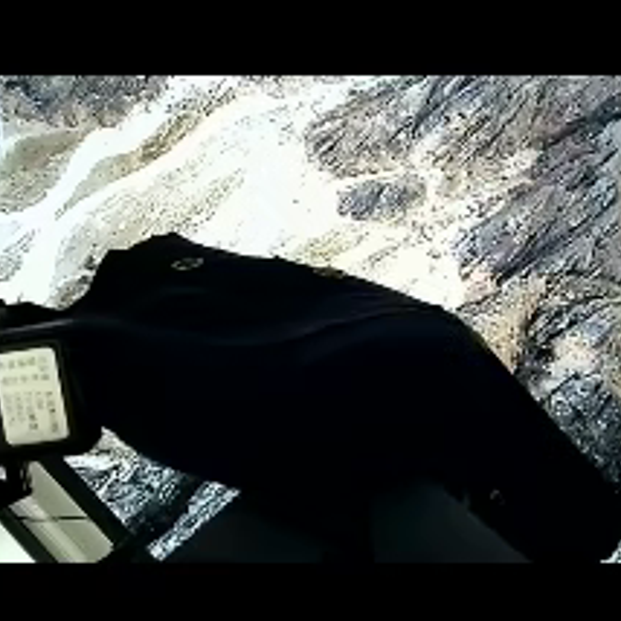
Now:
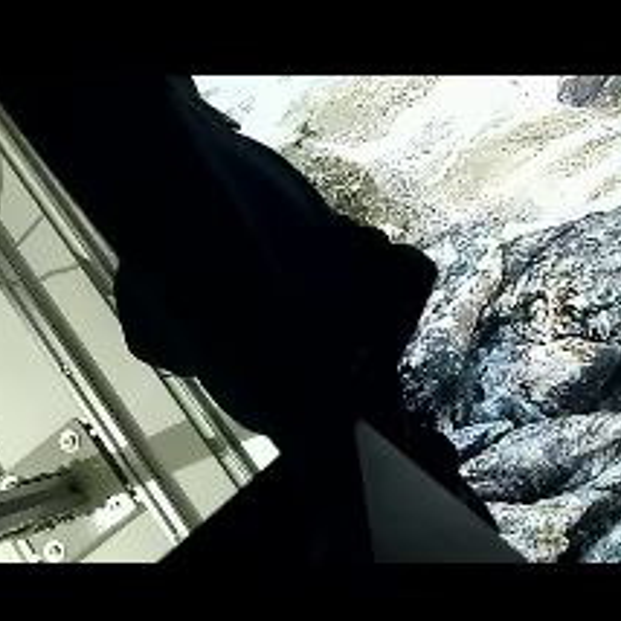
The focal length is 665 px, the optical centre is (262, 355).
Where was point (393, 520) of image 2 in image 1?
on the gripper
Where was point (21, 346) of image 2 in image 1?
out of view
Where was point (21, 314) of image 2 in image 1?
out of view
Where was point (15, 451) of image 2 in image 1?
out of view
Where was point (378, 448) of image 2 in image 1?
on the gripper
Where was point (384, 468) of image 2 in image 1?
on the gripper
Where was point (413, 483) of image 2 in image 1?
on the gripper
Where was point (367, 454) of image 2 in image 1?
on the gripper
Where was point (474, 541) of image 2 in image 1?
on the gripper
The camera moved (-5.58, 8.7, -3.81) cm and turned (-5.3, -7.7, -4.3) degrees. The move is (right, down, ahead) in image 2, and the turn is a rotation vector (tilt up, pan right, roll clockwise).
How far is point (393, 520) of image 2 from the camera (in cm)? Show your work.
In image 1: it moves with the camera, so can't triangulate
Depth by eye: about 11.8 cm
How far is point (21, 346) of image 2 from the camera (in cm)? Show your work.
In image 1: out of view, so can't triangulate
Depth by eye: about 63.3 cm
